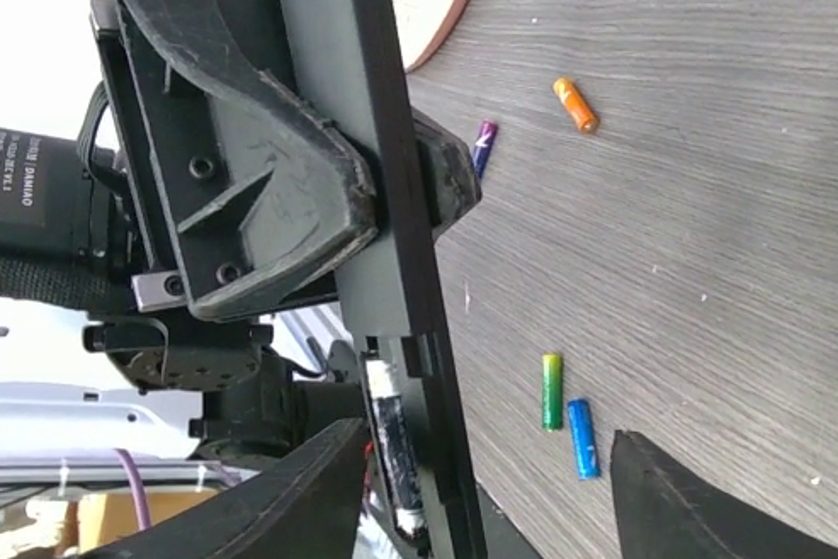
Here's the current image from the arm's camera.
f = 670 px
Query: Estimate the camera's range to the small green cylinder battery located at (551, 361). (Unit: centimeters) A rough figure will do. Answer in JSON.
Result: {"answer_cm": 38}
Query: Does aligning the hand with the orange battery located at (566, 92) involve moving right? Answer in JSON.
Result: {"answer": true}
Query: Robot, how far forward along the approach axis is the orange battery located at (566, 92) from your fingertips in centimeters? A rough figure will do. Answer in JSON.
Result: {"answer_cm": 28}
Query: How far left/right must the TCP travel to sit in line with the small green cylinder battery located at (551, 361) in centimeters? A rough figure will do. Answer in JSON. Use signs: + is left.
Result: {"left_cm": -3}
